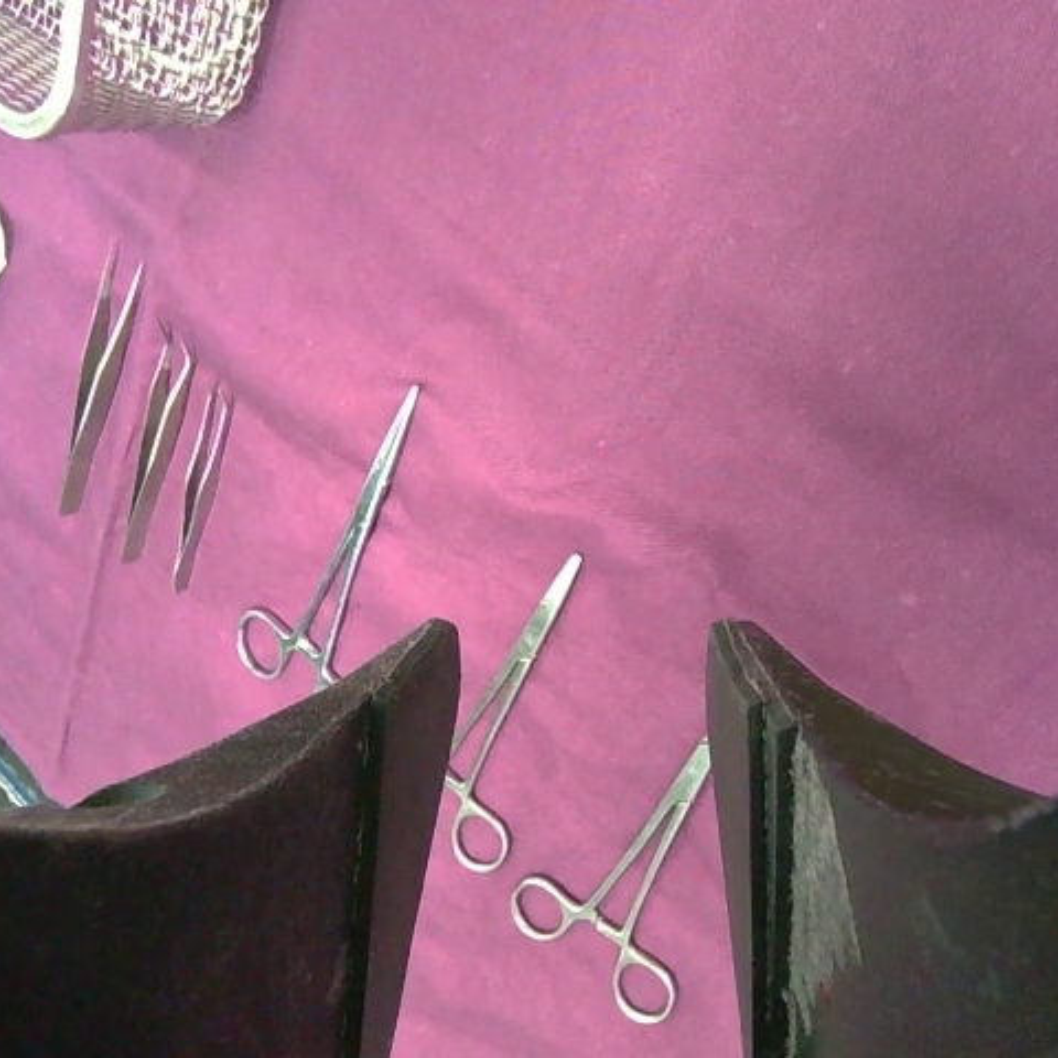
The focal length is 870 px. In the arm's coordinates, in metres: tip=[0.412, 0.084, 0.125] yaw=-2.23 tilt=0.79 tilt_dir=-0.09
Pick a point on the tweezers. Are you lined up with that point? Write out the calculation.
Tweezers: at (104, 353)
Going straight down, the gripper lands at: (771, 517)
Offset right in the image ≈ -0.282 m
Offset up in the image ≈ 0.039 m
Image right, in the arm's axes = (cos(yaw), sin(yaw)) = (cos(-2.23), sin(-2.23)) = (-0.612, -0.790)
Image up, in the arm's axes = (-sin(yaw), cos(yaw)) = (0.790, -0.612)
Move = offset right × image right + offset up × image up = -0.282 × (-0.612, -0.790) + 0.039 × (0.790, -0.612) = (0.203, 0.199) m
Target = tip + move = (0.412, 0.084) + (0.203, 0.199) = (0.615, 0.283) m
Length of the move = √(0.203² + 0.199²) = 0.284 m
Lined up (within 0.02 m)? 0.284 ≥ 0.02, so no
